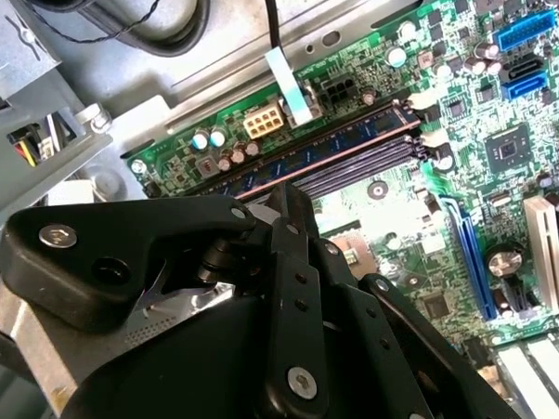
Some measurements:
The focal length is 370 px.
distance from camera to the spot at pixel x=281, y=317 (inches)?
roughly 3.0 in
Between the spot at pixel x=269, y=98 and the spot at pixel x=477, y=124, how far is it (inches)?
roughly 4.3 in
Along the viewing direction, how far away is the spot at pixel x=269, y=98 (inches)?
roughly 7.4 in
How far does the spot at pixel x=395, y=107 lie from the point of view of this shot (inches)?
roughly 7.0 in
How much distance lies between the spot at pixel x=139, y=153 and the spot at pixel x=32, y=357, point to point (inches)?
roughly 6.2 in
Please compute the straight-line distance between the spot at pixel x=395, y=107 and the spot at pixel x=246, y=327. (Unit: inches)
roughly 5.5 in
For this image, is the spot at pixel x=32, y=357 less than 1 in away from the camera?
no
